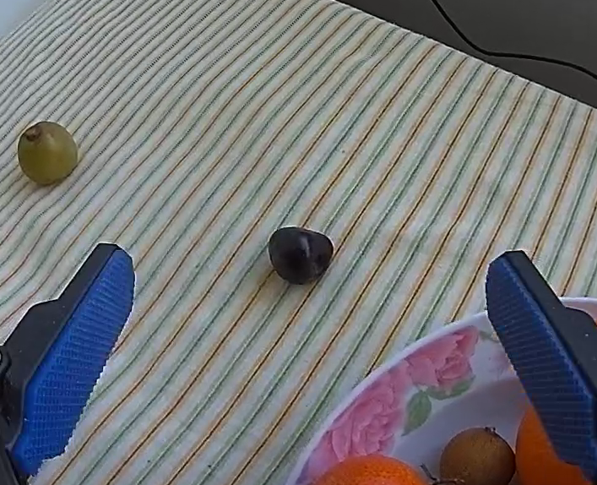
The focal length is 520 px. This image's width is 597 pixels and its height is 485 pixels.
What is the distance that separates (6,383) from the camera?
7.4 centimetres

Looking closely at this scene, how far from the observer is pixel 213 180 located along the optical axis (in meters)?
0.249

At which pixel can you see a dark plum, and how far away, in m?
(299, 252), 0.205 m

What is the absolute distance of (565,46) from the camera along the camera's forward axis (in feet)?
1.338

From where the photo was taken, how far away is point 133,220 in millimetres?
245

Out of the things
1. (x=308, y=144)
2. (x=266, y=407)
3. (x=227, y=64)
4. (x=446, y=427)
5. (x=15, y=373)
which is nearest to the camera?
(x=15, y=373)

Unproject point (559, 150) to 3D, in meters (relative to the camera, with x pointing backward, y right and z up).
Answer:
(-0.228, 0.127, 0.039)

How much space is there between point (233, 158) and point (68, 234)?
0.305ft

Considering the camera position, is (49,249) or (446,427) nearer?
(446,427)

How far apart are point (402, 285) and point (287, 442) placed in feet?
0.258

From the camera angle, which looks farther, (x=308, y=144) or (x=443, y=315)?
(x=308, y=144)

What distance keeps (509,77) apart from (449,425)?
0.183 meters

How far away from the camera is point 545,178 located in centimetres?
22.3

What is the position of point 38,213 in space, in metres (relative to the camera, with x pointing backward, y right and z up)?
(-0.253, -0.137, 0.009)

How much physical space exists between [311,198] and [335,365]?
78 millimetres

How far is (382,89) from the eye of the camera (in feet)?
0.848

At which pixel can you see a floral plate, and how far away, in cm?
(392,394), 16.8 cm

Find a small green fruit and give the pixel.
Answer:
(47, 155)

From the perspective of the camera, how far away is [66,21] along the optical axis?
0.324m

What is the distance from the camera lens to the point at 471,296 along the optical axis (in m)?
0.205
